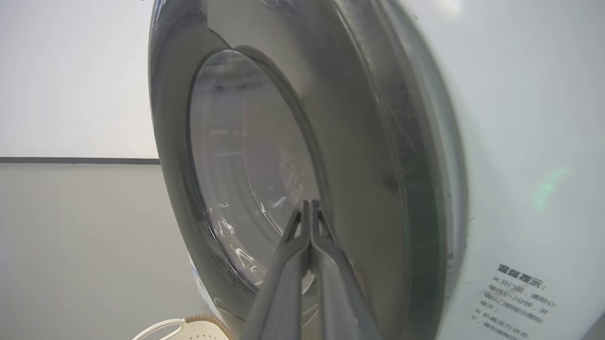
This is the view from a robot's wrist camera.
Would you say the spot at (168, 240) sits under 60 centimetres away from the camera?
No.

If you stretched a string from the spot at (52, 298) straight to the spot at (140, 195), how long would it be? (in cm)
55.7 centimetres.

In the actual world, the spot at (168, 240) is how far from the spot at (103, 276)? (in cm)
19.8 centimetres.

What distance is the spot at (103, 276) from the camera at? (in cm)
64.2 centimetres.

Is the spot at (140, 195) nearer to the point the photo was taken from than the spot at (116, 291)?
No.

